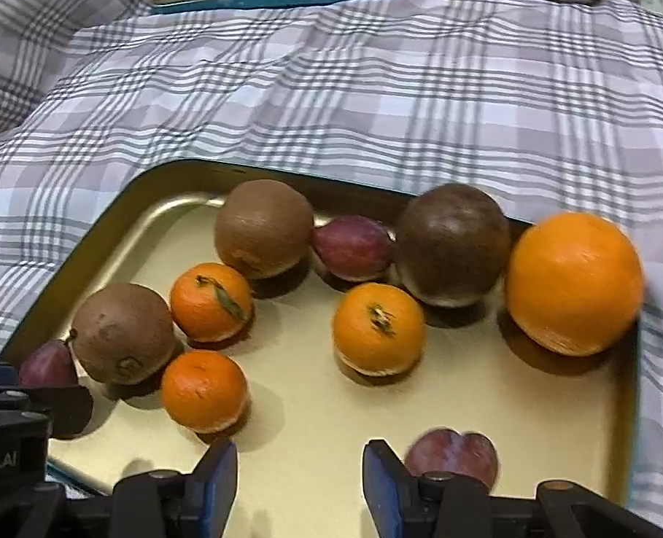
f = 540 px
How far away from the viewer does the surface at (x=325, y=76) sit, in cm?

About 41.8 cm

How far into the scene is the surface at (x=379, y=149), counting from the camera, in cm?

About 34.0 cm

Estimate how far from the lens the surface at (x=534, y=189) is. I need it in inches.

About 12.0 in

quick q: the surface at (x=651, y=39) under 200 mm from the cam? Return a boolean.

False

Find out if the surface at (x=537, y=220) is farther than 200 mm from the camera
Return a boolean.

True

